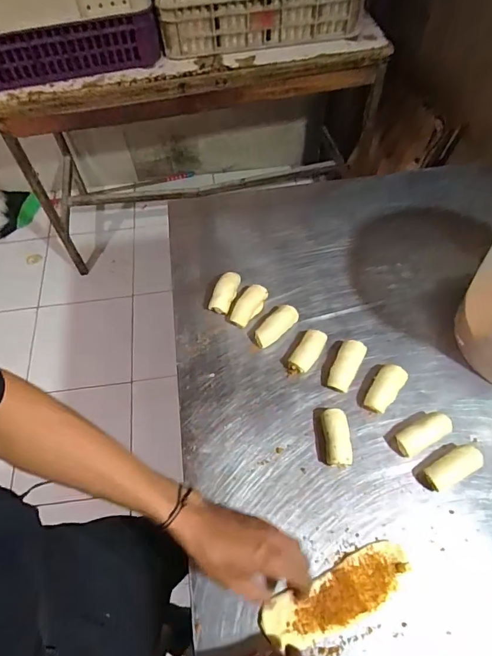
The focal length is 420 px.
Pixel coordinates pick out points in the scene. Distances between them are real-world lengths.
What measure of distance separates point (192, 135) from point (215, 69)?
760mm

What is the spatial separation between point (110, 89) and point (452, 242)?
3.517ft

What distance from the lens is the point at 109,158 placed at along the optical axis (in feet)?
6.78

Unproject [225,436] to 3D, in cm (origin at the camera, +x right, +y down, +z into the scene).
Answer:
(-3.0, 15.9, 61.0)

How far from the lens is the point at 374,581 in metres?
0.50

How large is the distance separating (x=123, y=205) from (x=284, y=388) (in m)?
1.75

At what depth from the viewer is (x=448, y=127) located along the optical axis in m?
1.37

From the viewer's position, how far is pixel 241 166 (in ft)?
7.38

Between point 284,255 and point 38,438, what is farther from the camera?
point 284,255

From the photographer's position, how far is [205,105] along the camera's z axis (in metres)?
1.36

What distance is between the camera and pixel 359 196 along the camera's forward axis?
87.3cm

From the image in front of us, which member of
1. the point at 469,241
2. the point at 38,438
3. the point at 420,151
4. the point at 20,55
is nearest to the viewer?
the point at 38,438

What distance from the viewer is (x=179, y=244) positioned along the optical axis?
0.79 metres

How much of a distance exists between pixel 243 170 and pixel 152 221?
1.962 feet

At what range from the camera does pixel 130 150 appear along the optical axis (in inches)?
79.18

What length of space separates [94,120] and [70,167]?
2.503 feet

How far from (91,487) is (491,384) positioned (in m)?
0.59

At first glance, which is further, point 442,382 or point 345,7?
point 345,7

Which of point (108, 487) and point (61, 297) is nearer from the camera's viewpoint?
point (108, 487)

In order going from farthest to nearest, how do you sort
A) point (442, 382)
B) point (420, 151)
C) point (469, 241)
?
point (420, 151)
point (469, 241)
point (442, 382)

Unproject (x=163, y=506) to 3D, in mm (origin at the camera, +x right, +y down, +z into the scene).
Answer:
(-85, 184, 422)

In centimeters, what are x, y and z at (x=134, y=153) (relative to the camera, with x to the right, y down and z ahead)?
(-53.4, -83.1, 199.9)

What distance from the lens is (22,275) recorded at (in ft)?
6.60
